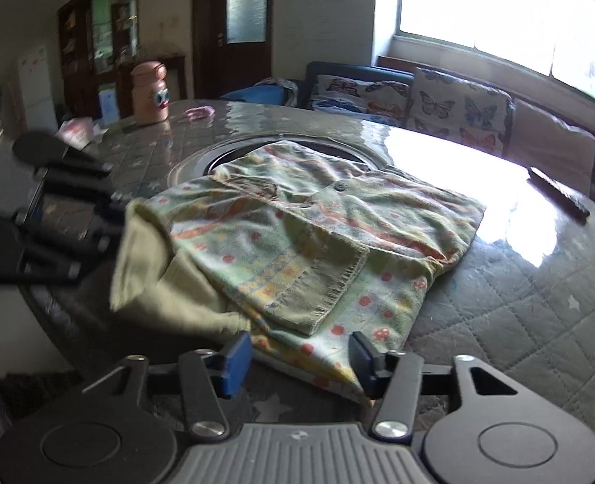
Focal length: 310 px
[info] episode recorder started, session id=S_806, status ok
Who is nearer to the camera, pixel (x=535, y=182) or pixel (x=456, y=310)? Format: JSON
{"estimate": "pixel (x=456, y=310)"}

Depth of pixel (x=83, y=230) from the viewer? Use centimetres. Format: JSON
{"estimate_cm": 30}

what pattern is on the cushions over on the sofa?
butterflies

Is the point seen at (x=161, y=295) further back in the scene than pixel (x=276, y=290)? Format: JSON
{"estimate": false}

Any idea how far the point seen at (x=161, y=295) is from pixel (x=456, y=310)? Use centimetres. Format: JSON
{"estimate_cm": 22}

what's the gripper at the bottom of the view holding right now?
nothing, its jaws are open

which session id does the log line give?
the session id in the log is S_806.

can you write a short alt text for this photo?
a colorful patterned garment lies on a round table in a living room, with a robot gripper in the foreground.

